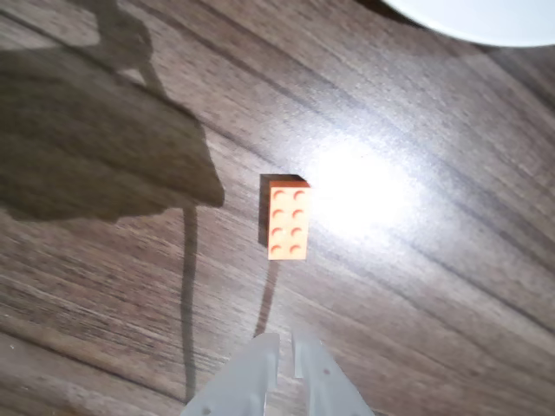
**Question:** Width of the lego block please. In m, please. Answer in JSON.
**Answer:** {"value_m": 0.017}

**Question:** Actual length of the lego block, please. In m, please. Answer in JSON.
**Answer:** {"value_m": 0.035}

**Question:** Could you estimate how far the lego block is from the camera (m)? Answer in JSON.
**Answer:** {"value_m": 0.124}

